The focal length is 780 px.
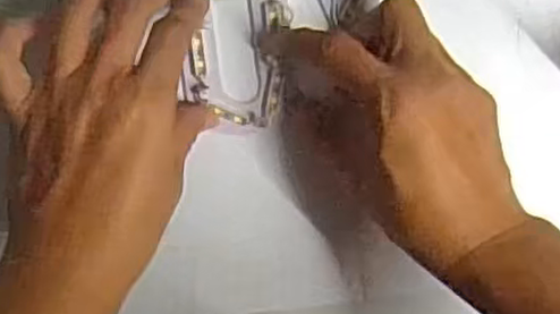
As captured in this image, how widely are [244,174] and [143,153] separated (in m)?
0.10

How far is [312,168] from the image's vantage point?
0.46 meters

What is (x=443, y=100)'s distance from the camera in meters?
0.39

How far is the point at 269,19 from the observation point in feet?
1.43

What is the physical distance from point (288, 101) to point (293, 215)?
69 millimetres

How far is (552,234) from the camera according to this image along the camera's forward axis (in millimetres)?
381

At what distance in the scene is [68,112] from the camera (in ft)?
1.19

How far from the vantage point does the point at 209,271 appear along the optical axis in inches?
18.86

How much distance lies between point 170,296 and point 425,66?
21.1 cm

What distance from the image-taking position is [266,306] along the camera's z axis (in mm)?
489

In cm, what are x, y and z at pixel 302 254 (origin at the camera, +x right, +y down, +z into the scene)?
(1.3, 5.8, 47.7)

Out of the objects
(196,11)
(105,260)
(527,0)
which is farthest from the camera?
(527,0)

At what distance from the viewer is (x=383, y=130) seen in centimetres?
37.7

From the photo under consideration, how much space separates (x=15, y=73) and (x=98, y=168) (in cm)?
6.7

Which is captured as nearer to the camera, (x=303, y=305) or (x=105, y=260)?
(x=105, y=260)

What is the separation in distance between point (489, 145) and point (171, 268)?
20.0 centimetres

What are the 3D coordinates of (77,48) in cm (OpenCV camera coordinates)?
(-9.9, -5.3, 37.5)

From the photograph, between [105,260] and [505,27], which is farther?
[505,27]

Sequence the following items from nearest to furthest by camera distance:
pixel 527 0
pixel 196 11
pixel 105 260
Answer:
pixel 105 260, pixel 196 11, pixel 527 0

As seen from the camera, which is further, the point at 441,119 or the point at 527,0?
the point at 527,0

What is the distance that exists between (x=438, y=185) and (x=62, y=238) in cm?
17.6

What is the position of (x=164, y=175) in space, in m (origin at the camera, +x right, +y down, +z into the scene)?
(-0.056, 0.009, 0.380)

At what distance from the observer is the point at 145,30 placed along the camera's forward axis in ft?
1.28
